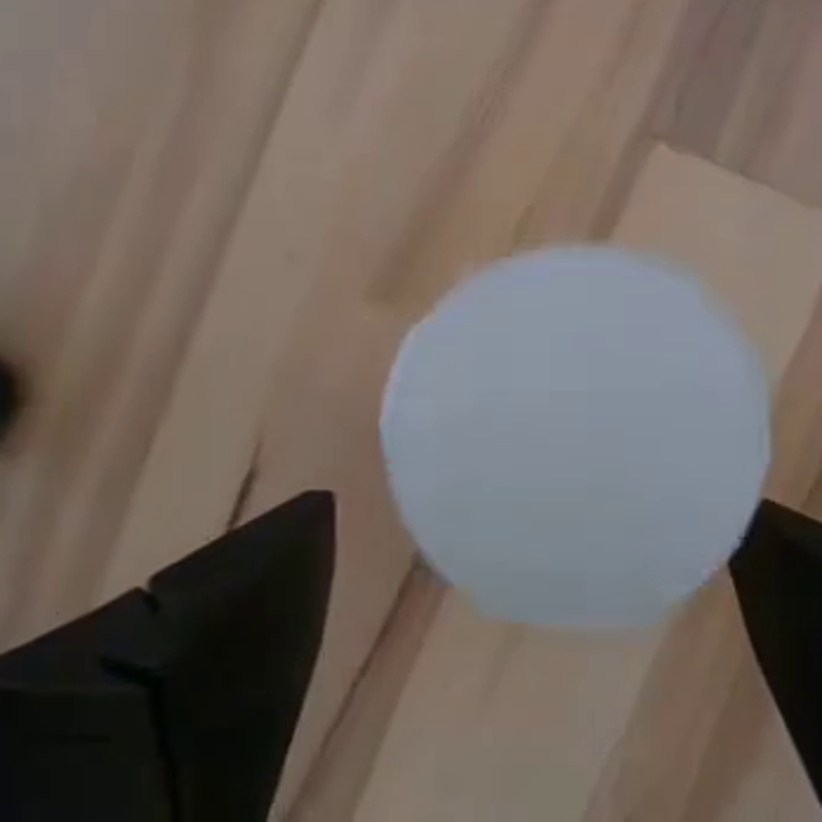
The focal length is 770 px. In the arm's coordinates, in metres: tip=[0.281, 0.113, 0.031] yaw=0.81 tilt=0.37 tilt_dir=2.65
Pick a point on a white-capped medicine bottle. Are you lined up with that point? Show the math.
White-capped medicine bottle: pixel (578, 434)
Going straight down, the gripper lands at: (549, 539)
Gap right in the image: about 0.003 m
Gap up in the image: about 0.015 m
Image right, in the arm's axes = (cos(yaw), sin(yaw)) = (cos(0.81), sin(0.81)) = (0.689, 0.724)
Image up, in the arm's axes = (-sin(yaw), cos(yaw)) = (-0.724, 0.689)
Move = gap right * image right + gap up * image up = 0.003 * (0.689, 0.724) + 0.015 * (-0.724, 0.689) = (-0.009, 0.013) m
Target = tip + move = (0.281, 0.113) + (-0.009, 0.013) = (0.272, 0.126) m
Distance to move = sqrt((-0.009)^2 + 0.013^2) = 0.016 m
Lined up (within 0.02 m)? 0.016 < 0.02, so yes
